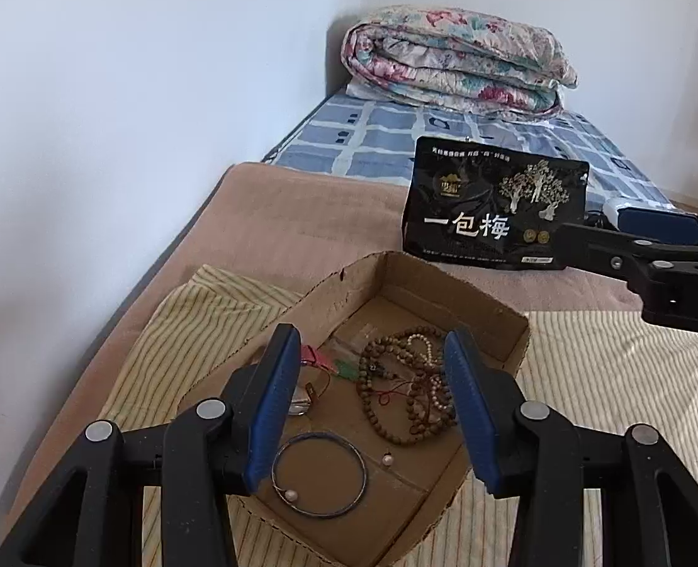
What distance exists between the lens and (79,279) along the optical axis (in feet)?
1.020

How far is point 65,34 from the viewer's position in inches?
7.96

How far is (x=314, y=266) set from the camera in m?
0.452

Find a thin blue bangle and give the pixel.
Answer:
(320, 473)

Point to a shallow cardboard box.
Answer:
[469, 306]

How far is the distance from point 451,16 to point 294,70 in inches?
20.90

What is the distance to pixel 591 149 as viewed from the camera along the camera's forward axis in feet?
3.209

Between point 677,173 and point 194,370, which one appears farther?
point 677,173

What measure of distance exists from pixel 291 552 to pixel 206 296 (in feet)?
0.869

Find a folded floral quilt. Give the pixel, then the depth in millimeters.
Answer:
(457,58), 975 millimeters

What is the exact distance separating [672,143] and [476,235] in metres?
1.794

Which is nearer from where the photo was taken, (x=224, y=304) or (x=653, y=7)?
(x=224, y=304)

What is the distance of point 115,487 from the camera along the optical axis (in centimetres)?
6.3

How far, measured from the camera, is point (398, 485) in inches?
10.16

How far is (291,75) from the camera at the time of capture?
30.07 inches

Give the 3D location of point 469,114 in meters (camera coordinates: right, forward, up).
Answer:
(0.368, 1.067, 0.511)

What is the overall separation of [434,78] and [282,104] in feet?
1.705

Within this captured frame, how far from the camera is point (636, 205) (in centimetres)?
62.2

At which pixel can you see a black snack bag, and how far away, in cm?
[495,206], 44.4 cm

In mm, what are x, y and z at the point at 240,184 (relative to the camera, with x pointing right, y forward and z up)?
(-168, 564, 148)

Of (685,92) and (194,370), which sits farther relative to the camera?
(685,92)

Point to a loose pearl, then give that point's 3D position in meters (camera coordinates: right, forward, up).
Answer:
(386,462), at (0.026, 0.272, -0.136)
